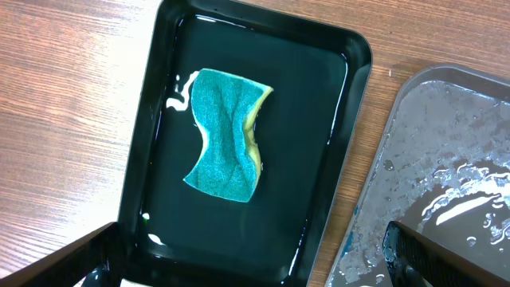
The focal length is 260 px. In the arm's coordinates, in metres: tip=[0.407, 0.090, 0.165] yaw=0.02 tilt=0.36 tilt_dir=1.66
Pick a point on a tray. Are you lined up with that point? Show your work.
Tray: pixel (209, 239)
Spot straight below the gripper: (258, 166)
Offset right in the picture ≈ -0.052 m
Offset up in the picture ≈ -0.086 m
Picture right, in the arm's axes = (cos(yaw), sin(yaw)) = (cos(0.02), sin(0.02)) = (1.000, 0.020)
Picture up, in the arm's axes = (-sin(yaw), cos(yaw)) = (-0.020, 1.000)
Move = offset right × picture right + offset up × picture up = -0.052 × (1.000, 0.020) + (-0.086) × (-0.020, 1.000) = (-0.050, -0.087) m
New position = tip + move = (0.407, 0.090) + (-0.050, -0.087) = (0.357, 0.003) m
Length of the move = √((-0.050)² + (-0.087)²) = 0.100 m
Lined up (within 0.02 m)? 0.100 ≥ 0.02, so no
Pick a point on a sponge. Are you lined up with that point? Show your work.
Sponge: pixel (229, 96)
Spot straight below the gripper: (258, 166)
Offset right in the picture ≈ -0.027 m
Offset up in the picture ≈ 0.062 m
Picture right, in the arm's axes = (cos(yaw), sin(yaw)) = (cos(0.02), sin(0.02)) = (1.000, 0.020)
Picture up, in the arm's axes = (-sin(yaw), cos(yaw)) = (-0.020, 1.000)
Move = offset right × picture right + offset up × picture up = -0.027 × (1.000, 0.020) + 0.062 × (-0.020, 1.000) = (-0.028, 0.061) m
New position = tip + move = (0.407, 0.090) + (-0.028, 0.061) = (0.379, 0.151) m
Length of the move = √((-0.028)² + 0.061²) = 0.067 m
Lined up (within 0.02 m)? 0.067 ≥ 0.02, so no
